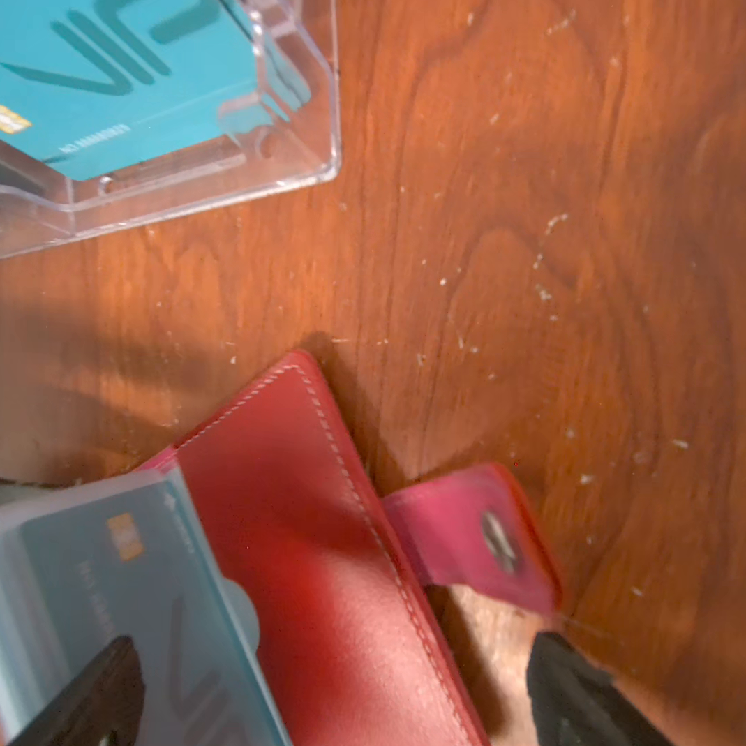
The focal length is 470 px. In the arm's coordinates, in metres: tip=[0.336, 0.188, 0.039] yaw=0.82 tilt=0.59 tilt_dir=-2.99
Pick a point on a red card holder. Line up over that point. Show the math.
Red card holder: pixel (382, 721)
Spot straight below the gripper: (371, 607)
Gap right in the picture: about 0.003 m
Gap up in the picture: about -0.027 m
Picture right, in the arm's axes = (cos(yaw), sin(yaw)) = (cos(0.82), sin(0.82)) = (0.682, 0.731)
Picture up, in the arm's axes = (-sin(yaw), cos(yaw)) = (-0.731, 0.682)
Move = gap right * picture right + gap up * picture up = 0.003 * (0.682, 0.731) + (-0.027) * (-0.731, 0.682) = (0.022, -0.016) m
Target = tip + move = (0.336, 0.188) + (0.022, -0.016) = (0.358, 0.172) m
Length of the move = sqrt(0.022^2 + (-0.016)^2) = 0.027 m
Lined up before the move (within 0.02 m)? 0.027 >= 0.02, so no
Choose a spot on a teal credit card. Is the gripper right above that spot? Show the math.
Teal credit card: pixel (98, 76)
Spot straight below the gripper: (371, 607)
Gap right in the picture: about -0.055 m
Gap up in the picture: about 0.114 m
Picture right, in the arm's axes = (cos(yaw), sin(yaw)) = (cos(0.82), sin(0.82)) = (0.682, 0.731)
Picture up, in the arm's axes = (-sin(yaw), cos(yaw)) = (-0.731, 0.682)
Move = gap right * picture right + gap up * picture up = -0.055 * (0.682, 0.731) + 0.114 * (-0.731, 0.682) = (-0.121, 0.038) m
Target = tip + move = (0.336, 0.188) + (-0.121, 0.038) = (0.215, 0.226) m
Length of the move = sqrt((-0.121)^2 + 0.038^2) = 0.127 m
Lined up (within 0.02 m)? 0.127 >= 0.02, so no
